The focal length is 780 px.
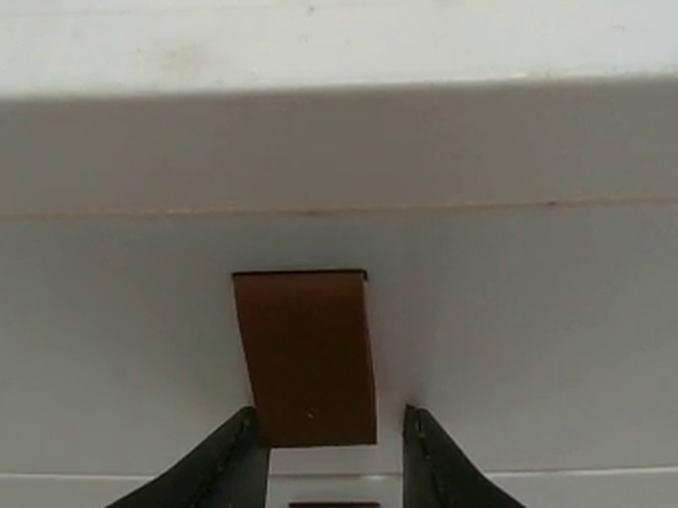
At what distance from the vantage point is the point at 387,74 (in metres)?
0.093

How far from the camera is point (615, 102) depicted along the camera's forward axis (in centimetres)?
9.4

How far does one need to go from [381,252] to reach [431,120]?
0.024 m

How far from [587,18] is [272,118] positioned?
0.040 meters

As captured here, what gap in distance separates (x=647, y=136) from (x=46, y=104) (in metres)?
0.072

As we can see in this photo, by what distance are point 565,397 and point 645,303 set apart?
28 mm

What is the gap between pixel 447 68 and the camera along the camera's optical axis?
0.304 ft

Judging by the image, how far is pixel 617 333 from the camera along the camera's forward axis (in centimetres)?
12.7

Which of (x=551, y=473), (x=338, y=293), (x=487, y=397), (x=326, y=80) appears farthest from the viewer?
(x=551, y=473)

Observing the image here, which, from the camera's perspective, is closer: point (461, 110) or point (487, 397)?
point (461, 110)

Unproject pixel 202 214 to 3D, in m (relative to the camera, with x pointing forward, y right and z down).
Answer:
(0.108, -0.018, -0.005)

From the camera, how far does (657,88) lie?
0.092 meters

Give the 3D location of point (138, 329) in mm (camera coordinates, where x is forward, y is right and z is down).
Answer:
(128, -33, 13)

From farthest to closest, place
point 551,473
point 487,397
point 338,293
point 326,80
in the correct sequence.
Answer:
point 551,473 → point 487,397 → point 338,293 → point 326,80

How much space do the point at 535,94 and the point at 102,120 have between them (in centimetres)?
5.1

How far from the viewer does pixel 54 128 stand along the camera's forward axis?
9.8 centimetres

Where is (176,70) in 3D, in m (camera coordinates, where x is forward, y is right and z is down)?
(0.095, -0.019, -0.021)

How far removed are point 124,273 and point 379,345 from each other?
4.2 centimetres

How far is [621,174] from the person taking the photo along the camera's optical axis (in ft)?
0.333

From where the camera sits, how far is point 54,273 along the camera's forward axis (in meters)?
0.118

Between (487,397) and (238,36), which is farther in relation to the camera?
(487,397)

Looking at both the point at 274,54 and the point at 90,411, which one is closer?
the point at 274,54

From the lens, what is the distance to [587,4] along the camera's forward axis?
0.098 meters
